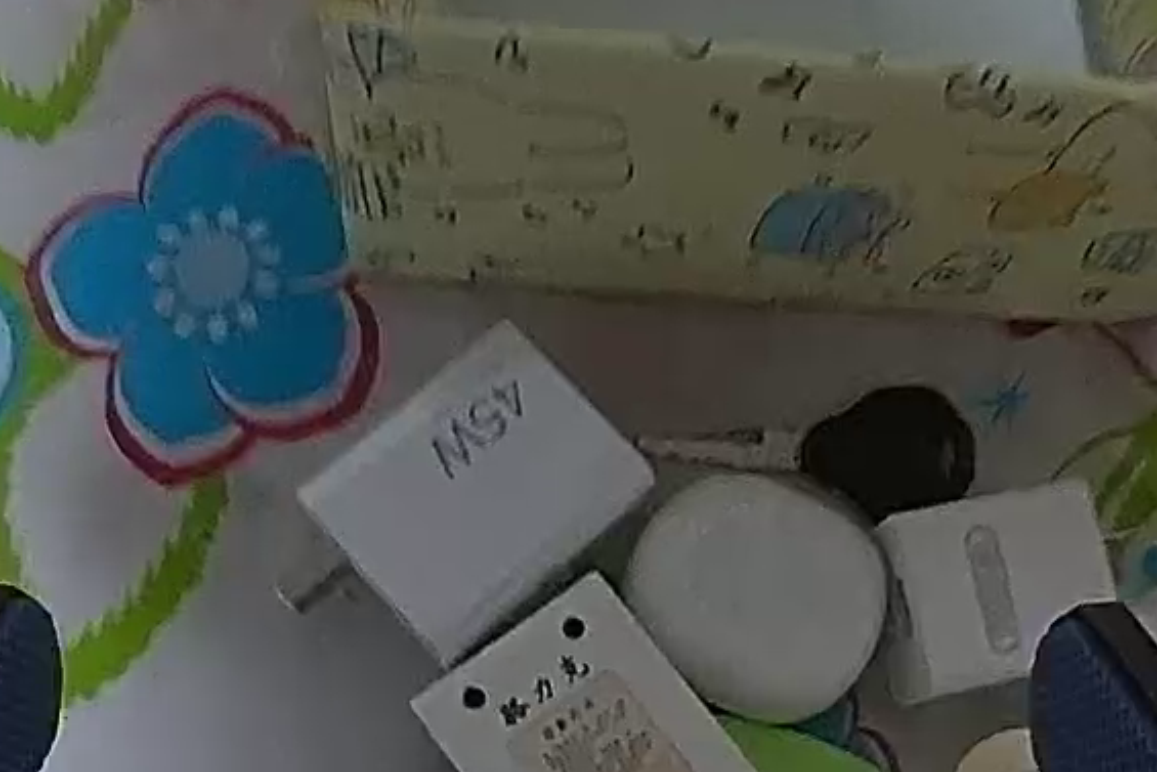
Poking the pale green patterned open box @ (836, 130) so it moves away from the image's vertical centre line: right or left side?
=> Left.
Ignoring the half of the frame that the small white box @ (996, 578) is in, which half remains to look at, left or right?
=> Left.
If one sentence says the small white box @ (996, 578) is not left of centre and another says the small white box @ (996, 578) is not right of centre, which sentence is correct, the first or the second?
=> The first.
